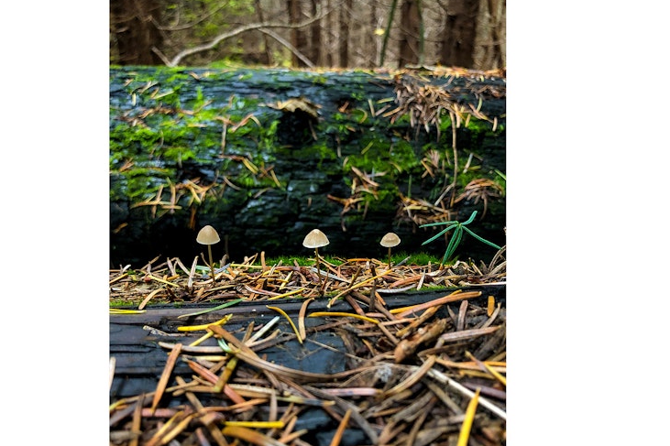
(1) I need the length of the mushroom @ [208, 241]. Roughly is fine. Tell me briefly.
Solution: Probably 1 inch.
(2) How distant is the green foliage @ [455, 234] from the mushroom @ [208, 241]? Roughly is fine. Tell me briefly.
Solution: They're about 4 inches apart.
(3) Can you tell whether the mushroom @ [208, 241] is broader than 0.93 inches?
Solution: no
